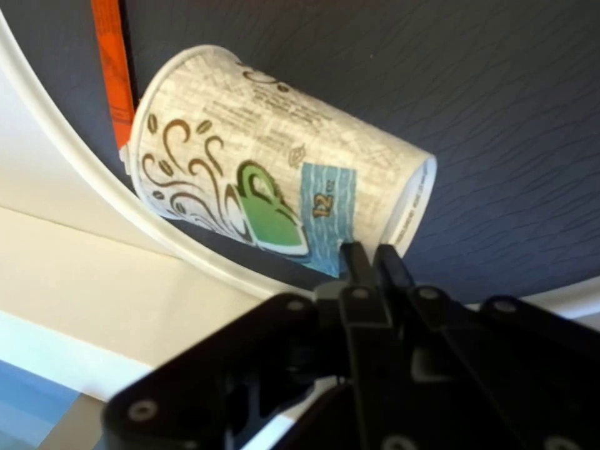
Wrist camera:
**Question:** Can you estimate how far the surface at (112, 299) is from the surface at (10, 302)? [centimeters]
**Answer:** 8.1 centimeters

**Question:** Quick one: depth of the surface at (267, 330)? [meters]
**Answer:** 0.108 meters

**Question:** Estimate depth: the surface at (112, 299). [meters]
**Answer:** 0.353 meters

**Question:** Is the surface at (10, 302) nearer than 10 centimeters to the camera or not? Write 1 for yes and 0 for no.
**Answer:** 0

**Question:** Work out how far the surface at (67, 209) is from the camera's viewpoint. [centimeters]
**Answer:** 39.3 centimeters

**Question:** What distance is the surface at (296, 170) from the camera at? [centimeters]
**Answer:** 17.1 centimeters

